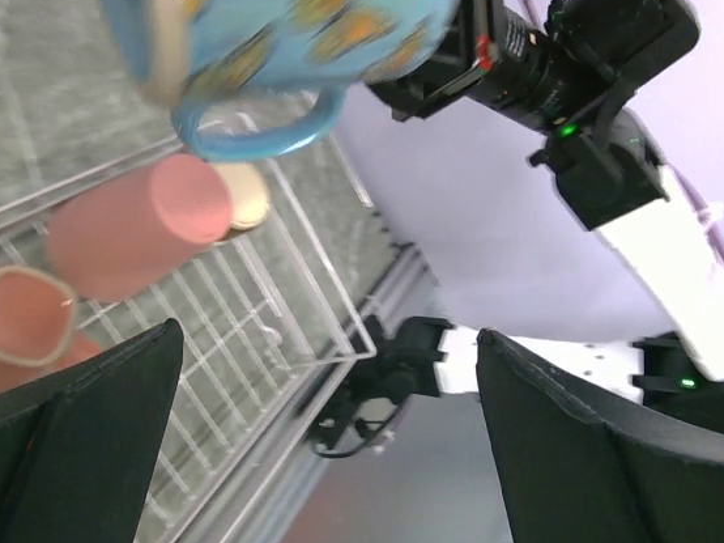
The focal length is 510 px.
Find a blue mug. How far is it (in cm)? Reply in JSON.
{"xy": [209, 32], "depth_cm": 15.8}
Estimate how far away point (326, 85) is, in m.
0.201
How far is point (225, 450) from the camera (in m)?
0.503
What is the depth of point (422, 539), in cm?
70.4
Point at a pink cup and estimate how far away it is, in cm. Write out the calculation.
Pixel: (133, 228)
Edges: (112, 180), (167, 272)
Apparent span = √((167 - 112)² + (272 - 180)²) = 107 px
Real span ≈ 7.0 cm
Depth = focal length · real span / apparent span = 510 · 7.0 / 107 = 33.4 cm
